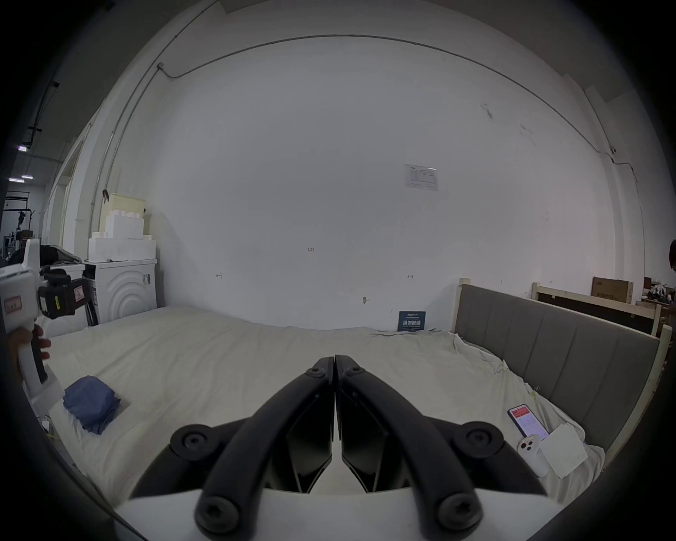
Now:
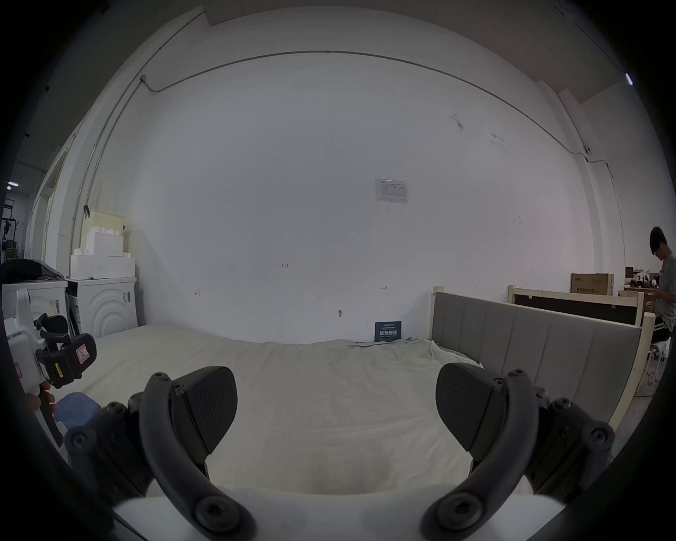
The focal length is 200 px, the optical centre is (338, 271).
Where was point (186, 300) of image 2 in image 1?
[207, 282]
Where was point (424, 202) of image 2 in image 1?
[453, 191]
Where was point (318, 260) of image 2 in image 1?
[345, 245]
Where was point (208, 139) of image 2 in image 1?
[232, 122]
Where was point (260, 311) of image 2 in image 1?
[283, 295]
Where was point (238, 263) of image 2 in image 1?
[263, 246]
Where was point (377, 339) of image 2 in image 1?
[400, 329]
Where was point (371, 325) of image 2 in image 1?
[395, 314]
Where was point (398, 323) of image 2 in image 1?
[422, 314]
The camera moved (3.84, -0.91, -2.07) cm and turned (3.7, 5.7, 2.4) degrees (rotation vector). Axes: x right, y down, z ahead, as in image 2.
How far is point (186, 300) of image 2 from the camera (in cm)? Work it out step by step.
Match in image 1: (207, 282)
Lens distortion: too large to triangulate
Estimated depth ≈ 113.4 cm
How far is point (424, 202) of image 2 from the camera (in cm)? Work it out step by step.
Match in image 1: (453, 191)
Lens distortion: too large to triangulate
Estimated depth ≈ 123.0 cm
